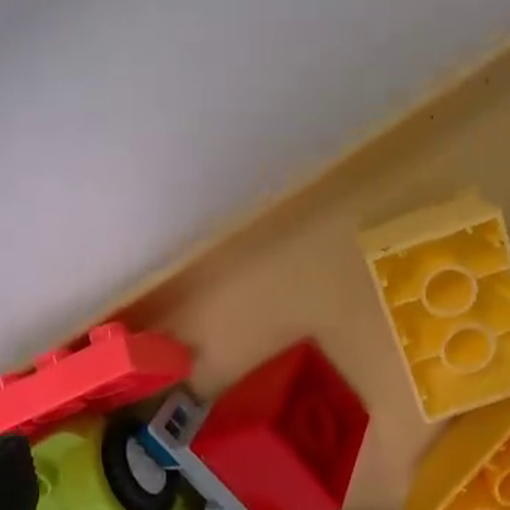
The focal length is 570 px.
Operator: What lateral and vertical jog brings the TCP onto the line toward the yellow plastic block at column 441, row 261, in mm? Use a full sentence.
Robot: In the wrist camera view, aligning the jaws with the yellow plastic block at column 441, row 261 takes a move of 31 mm to the right and 13 mm up.
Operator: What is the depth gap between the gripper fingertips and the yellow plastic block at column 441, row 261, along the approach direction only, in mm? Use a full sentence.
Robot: Ignoring sideways offset, the yellow plastic block at column 441, row 261 is ahead of the fingertips along the approach axis by 48 mm.
